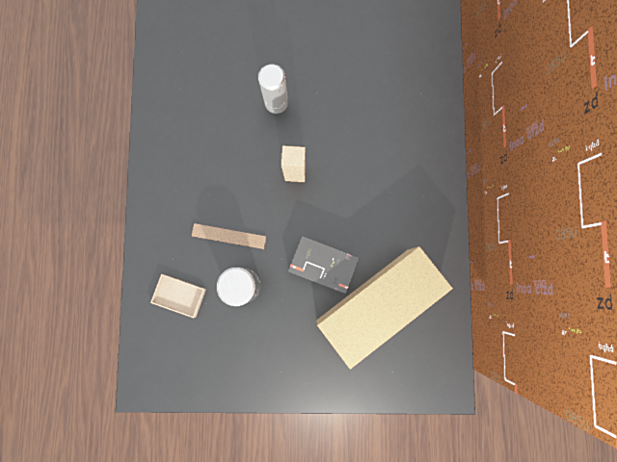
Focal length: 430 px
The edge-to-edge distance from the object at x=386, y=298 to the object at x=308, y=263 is 0.4 in.
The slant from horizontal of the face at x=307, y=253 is 0°.
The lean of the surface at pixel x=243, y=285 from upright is 90°.
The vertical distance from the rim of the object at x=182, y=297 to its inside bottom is 0.6 in.
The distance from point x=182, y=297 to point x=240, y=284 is 7.1 in.
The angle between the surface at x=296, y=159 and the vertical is 90°.
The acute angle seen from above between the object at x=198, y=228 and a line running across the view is 10°.
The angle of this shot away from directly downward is 6°.
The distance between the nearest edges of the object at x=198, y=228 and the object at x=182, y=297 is 3.9 in.
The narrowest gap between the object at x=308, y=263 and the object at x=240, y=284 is 2.6 in.
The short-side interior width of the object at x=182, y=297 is 2.3 in.
